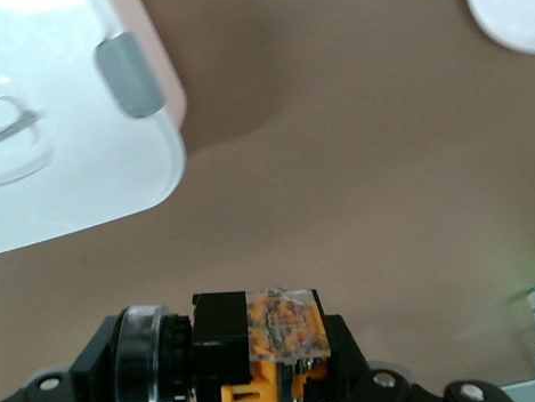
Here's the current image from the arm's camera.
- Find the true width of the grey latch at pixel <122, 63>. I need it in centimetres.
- 3.6 centimetres
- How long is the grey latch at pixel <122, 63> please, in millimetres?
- 66 millimetres
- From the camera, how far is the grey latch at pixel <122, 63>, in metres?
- 0.344 metres
